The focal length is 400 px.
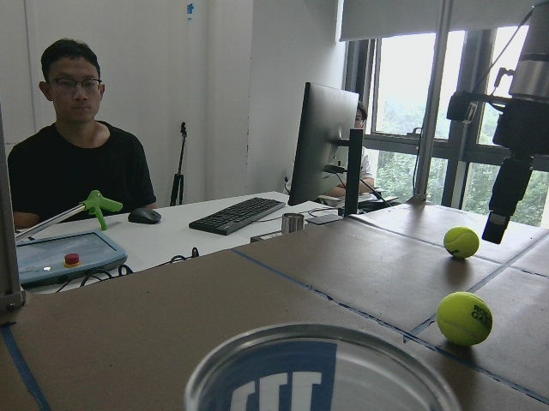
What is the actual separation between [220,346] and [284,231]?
0.544 metres

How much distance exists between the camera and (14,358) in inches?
17.64

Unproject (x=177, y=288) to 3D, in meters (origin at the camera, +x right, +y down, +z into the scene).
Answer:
(-0.156, 0.129, 0.641)

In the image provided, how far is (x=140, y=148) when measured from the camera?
1.464 metres

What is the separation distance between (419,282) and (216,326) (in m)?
0.382

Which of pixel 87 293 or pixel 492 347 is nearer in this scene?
pixel 492 347

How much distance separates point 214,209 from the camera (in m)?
1.462

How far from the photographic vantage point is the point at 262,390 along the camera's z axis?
16.62 inches

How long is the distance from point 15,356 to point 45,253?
0.535 metres

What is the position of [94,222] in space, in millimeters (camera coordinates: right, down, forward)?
(-548, 44, 1215)

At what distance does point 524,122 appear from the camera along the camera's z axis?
44.0 centimetres

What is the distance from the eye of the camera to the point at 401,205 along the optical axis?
1.302 metres

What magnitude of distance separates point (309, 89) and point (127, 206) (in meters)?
0.790

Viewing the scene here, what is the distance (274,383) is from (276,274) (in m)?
0.290

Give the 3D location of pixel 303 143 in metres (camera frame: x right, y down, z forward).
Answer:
(0.074, -0.169, 1.046)

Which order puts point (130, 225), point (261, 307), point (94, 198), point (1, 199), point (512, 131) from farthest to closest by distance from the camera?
point (130, 225), point (94, 198), point (261, 307), point (1, 199), point (512, 131)

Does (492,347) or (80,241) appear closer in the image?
(492,347)

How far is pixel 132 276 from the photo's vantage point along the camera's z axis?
67.0cm

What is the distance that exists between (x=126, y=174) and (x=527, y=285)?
121.8 cm

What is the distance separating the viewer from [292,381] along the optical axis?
438 millimetres

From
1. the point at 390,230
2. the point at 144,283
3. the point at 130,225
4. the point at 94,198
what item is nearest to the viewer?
the point at 144,283

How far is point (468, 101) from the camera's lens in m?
0.480

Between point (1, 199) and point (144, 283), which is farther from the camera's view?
point (144, 283)
